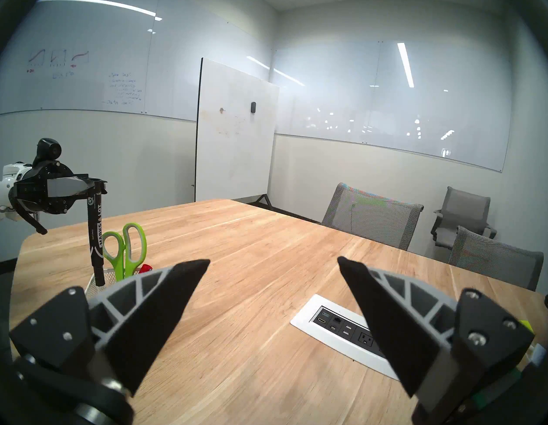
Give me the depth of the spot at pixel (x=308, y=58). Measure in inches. Approximately 100.1 in.
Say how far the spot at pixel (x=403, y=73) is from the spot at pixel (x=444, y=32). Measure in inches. Approximately 26.8 in.
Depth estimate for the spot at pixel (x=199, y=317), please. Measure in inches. Approximately 15.4 in.
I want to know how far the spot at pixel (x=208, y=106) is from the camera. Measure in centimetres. Approximately 199.7 cm.
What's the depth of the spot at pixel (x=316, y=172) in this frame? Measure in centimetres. Approximately 279.1 cm.
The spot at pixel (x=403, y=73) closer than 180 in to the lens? Yep.
